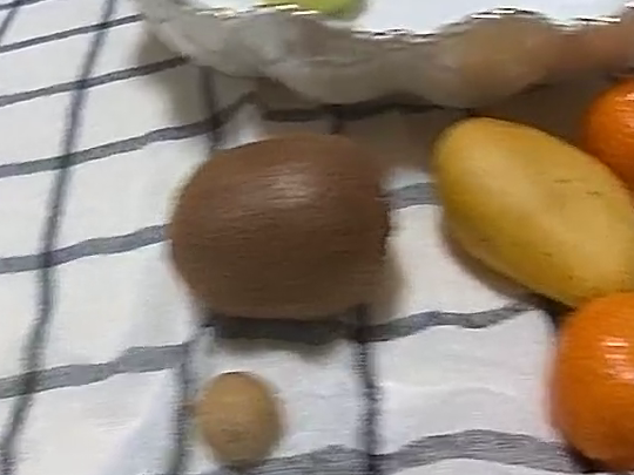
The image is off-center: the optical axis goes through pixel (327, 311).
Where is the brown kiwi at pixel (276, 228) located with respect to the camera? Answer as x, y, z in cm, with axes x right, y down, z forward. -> -1.2, -2.5, 18.3
